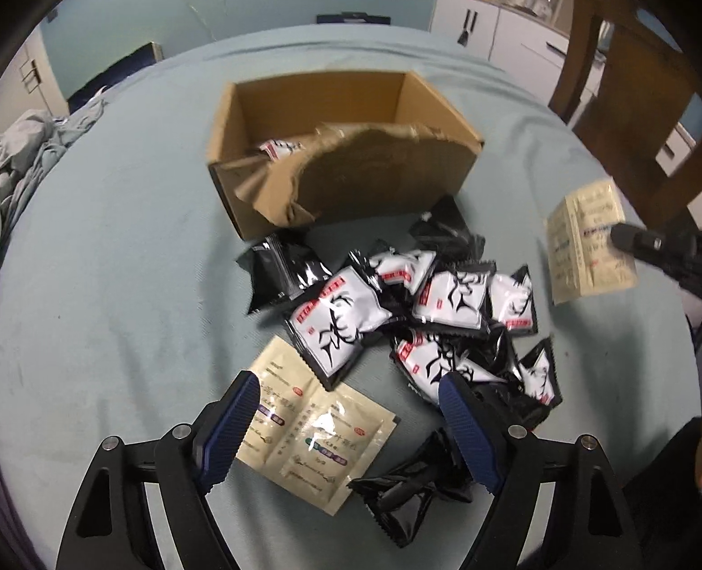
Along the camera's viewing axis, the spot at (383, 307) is 15 cm out.
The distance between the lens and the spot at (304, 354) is 16 cm.
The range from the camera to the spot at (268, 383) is 15 cm.
